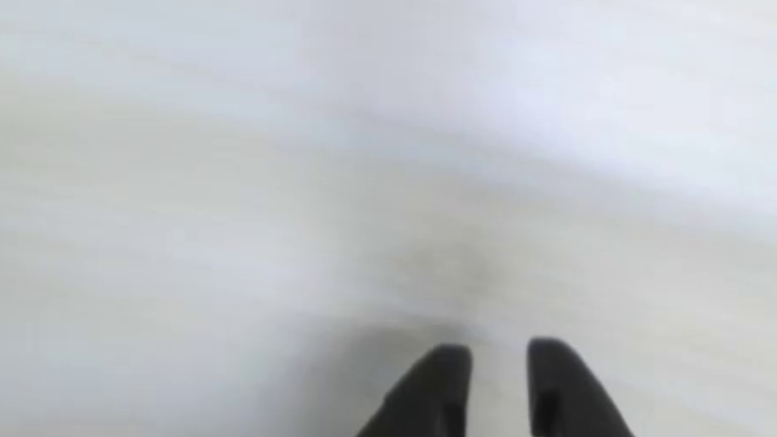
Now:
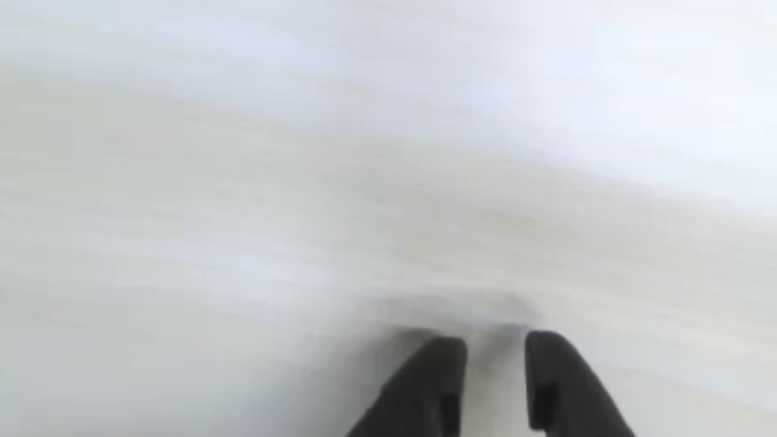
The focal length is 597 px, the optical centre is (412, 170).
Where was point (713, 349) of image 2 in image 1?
[658, 382]
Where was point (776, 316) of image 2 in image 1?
[714, 355]
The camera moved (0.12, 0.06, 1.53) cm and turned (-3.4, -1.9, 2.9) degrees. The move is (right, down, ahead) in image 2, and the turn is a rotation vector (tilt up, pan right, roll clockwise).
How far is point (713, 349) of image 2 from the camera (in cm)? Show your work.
Match in image 1: (658, 382)
Lens distortion: small
Corrected for the turn = (658, 382) rotated by (3.4, 1.9, -2.9) degrees = (686, 333)
Parallax in x = 686 - 713 = -27 px
Pixels from centre = 686 - 412 = 274 px
Depth = (focal length × move right - pixels from centre × move ahead) / parallax = (597 × 0.12 - 274 × 1.53) / (-27) = (71.64 - 419.22) / (-27) = -347.58 / (-27) = 12.9 cm
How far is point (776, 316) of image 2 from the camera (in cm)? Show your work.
Match in image 1: (714, 355)
Lens distortion: small
Corrected for the turn = (714, 355) rotated by (3.4, 1.9, -2.9) degrees = (742, 304)
Parallax in x = 742 - 776 = -34 px
Pixels from centre = 742 - 412 = 330 px
Depth = (focal length × move right - pixels from centre × move ahead) / parallax = (597 × 0.12 - 330 × 1.53) / (-34) = (71.64 - 504.9) / (-34) = -433.26 / (-34) = 12.7 cm
